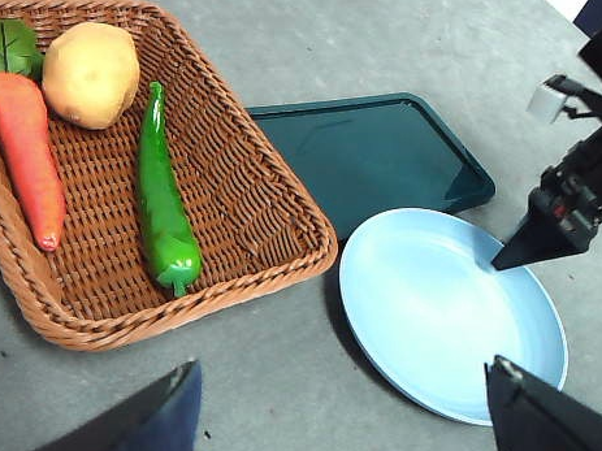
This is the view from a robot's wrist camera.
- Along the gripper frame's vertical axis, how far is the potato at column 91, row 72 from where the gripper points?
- Up by 49 millimetres.
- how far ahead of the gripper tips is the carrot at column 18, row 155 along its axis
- About 257 millimetres.
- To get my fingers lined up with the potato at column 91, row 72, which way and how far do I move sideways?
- Left by 176 millimetres.
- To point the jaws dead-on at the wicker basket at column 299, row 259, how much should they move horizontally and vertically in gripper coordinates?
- Left by 30 millimetres, down by 61 millimetres.
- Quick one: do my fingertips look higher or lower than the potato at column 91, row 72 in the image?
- Lower.
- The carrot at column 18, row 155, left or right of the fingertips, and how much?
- Left by 206 millimetres.
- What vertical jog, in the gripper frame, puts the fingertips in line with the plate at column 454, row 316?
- Down by 144 millimetres.
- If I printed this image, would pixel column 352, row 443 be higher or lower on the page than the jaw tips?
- Lower.
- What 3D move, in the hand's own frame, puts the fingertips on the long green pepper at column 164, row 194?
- Left by 122 millimetres, down by 27 millimetres, forward by 272 millimetres.
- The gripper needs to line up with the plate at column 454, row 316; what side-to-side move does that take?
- Right by 89 millimetres.
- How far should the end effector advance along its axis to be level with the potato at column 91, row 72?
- About 314 millimetres.
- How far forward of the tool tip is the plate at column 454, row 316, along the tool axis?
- About 324 millimetres.
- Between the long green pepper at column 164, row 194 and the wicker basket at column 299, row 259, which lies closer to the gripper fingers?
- The wicker basket.
